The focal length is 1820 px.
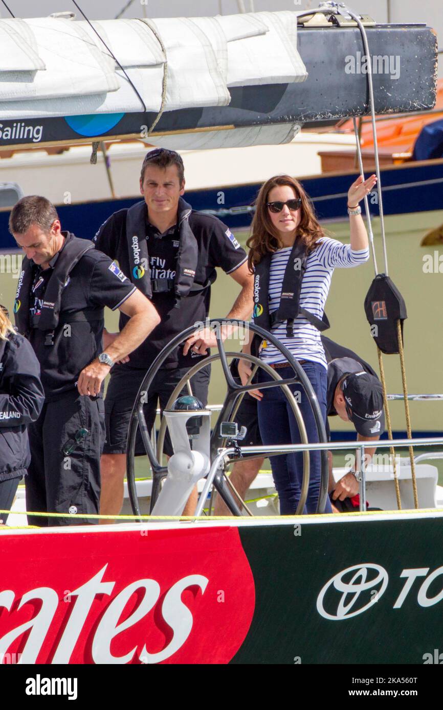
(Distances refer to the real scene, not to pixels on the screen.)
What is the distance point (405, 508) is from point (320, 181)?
661 cm

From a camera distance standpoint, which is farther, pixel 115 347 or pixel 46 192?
pixel 46 192

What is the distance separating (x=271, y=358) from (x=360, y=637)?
4.77 feet

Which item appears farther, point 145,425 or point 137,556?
point 145,425

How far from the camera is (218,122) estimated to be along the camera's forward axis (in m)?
7.29

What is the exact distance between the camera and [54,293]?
23.0 ft

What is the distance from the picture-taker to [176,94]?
693cm

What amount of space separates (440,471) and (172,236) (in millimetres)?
6204

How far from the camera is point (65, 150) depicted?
1955 cm

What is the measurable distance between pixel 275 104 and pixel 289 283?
0.81 meters

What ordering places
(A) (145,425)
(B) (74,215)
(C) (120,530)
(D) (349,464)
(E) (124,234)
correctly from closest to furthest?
(C) (120,530) → (A) (145,425) → (E) (124,234) → (D) (349,464) → (B) (74,215)

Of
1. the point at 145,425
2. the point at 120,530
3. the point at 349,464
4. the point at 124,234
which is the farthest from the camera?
the point at 349,464

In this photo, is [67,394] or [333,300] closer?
[67,394]

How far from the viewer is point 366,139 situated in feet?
60.9

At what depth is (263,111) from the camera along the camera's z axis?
746cm

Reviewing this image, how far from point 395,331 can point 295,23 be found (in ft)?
4.58

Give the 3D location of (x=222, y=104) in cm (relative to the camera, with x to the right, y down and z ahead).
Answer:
(0, -98, 710)

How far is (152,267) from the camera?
26.6 ft

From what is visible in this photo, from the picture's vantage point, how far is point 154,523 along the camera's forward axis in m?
5.86

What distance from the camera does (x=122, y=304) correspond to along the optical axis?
23.5 feet

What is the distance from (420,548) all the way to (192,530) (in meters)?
0.87

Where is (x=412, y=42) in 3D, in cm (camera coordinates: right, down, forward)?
(80, -131, 763)

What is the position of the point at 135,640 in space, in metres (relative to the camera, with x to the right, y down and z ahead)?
(-0.27, 0.89, 5.66)
